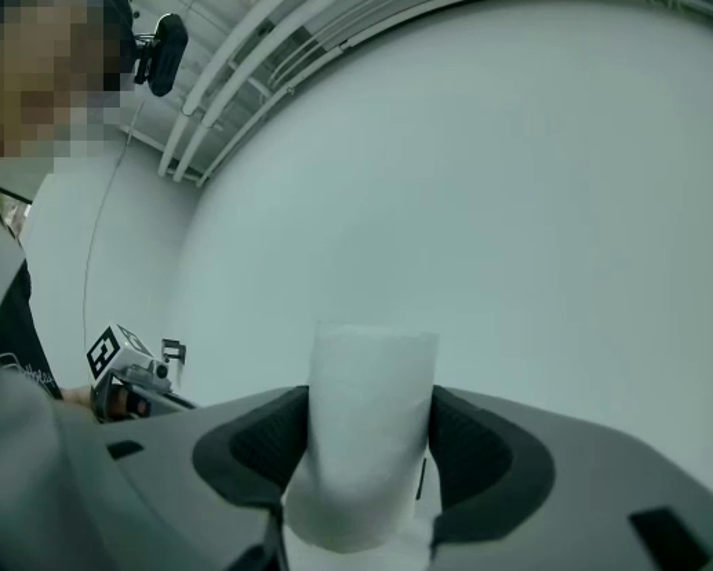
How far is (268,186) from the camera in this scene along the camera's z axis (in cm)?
70.2

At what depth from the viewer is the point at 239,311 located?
57.4cm

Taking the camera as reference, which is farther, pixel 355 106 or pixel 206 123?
pixel 206 123

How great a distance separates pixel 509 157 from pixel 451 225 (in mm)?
148

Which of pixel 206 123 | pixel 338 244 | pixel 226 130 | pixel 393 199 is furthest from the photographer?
pixel 226 130

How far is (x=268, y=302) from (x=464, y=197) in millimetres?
464

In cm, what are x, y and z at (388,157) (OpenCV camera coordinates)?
(6.2, -26.1, 38.3)

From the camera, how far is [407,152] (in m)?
0.359

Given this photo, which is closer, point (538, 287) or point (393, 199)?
point (538, 287)

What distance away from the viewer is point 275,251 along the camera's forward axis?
0.532 meters

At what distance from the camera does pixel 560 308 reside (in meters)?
0.171

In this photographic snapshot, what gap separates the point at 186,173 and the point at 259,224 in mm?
1957

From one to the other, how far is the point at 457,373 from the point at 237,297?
2.040 ft

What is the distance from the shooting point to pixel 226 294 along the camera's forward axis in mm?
664

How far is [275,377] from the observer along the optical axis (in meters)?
0.409

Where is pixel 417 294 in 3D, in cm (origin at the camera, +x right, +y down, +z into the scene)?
(8.4, 1.2, 27.9)

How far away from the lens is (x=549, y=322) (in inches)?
6.92
